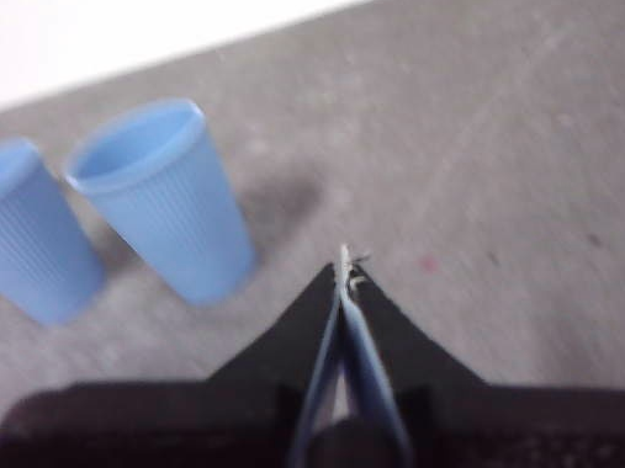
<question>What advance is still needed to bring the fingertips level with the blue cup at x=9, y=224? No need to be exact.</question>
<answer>19 cm</answer>
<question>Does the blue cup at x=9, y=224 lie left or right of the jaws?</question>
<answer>left</answer>
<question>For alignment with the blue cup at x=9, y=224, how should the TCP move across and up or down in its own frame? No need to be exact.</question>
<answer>left by 20 cm, down by 8 cm</answer>
